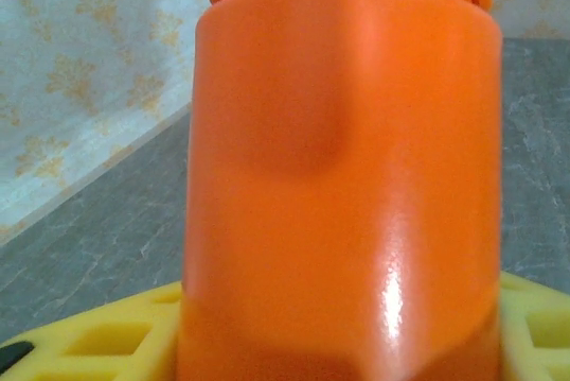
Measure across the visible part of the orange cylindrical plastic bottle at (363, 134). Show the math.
True size ≈ 4.7 cm
Edges: (191, 133), (499, 136)
Size in pixels = √((499 − 191)² + (136 − 133)²) = 308 px
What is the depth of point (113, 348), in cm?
6.8
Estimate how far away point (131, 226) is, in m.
0.387
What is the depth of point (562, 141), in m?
0.370
